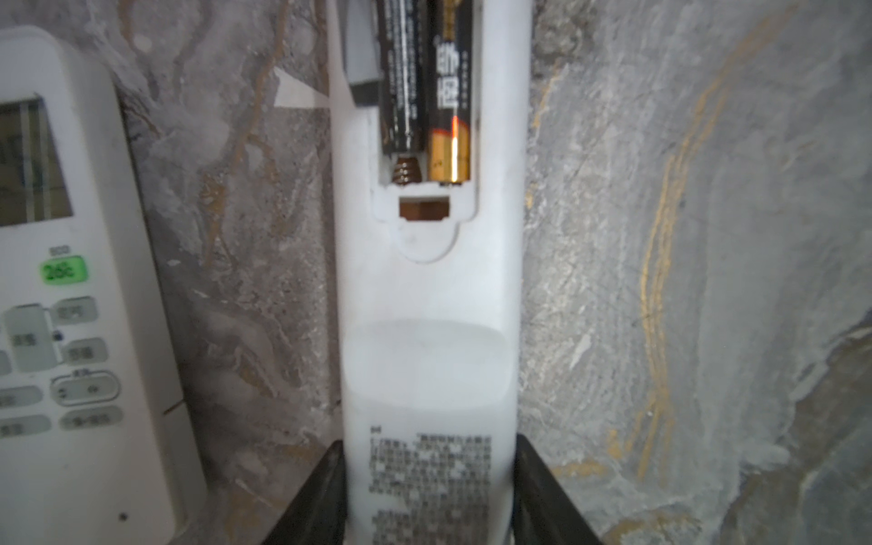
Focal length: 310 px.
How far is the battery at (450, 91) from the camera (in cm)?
7.6
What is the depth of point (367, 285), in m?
0.078
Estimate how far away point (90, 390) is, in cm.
8.2
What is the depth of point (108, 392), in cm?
8.3
